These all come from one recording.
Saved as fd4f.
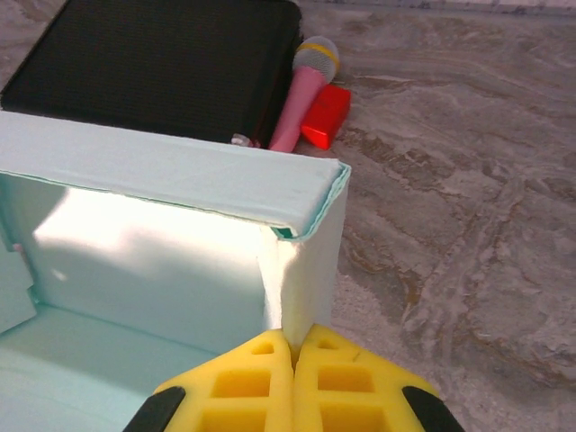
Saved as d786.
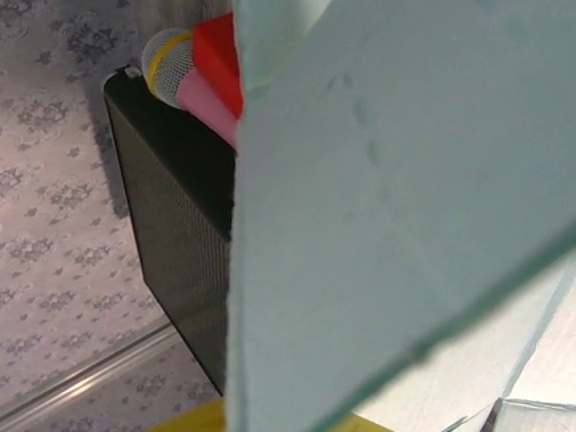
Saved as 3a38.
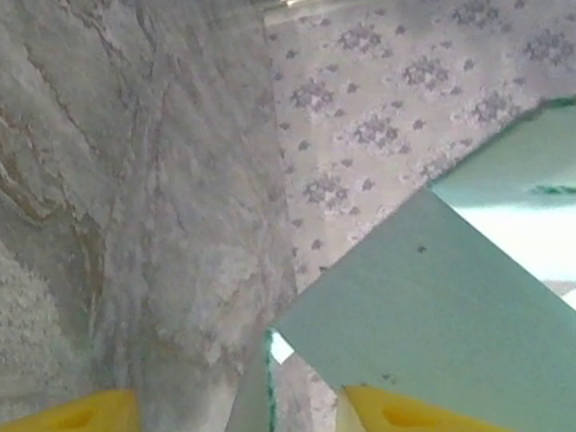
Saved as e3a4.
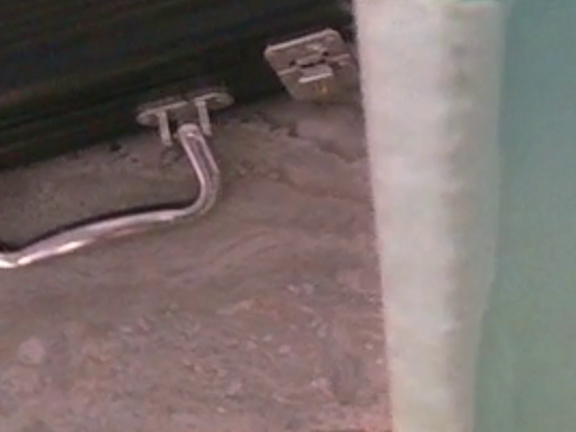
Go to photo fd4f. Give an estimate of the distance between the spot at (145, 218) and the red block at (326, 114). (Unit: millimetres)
262 millimeters or so.

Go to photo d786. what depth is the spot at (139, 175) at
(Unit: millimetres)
Depth: 412 millimeters.

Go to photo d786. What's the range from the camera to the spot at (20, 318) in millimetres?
It's roughly 667 millimeters from the lens.

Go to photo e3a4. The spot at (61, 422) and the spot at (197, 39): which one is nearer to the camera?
The spot at (197, 39) is the nearer one.

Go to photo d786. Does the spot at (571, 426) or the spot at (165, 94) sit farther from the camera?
The spot at (165, 94), I'd say.

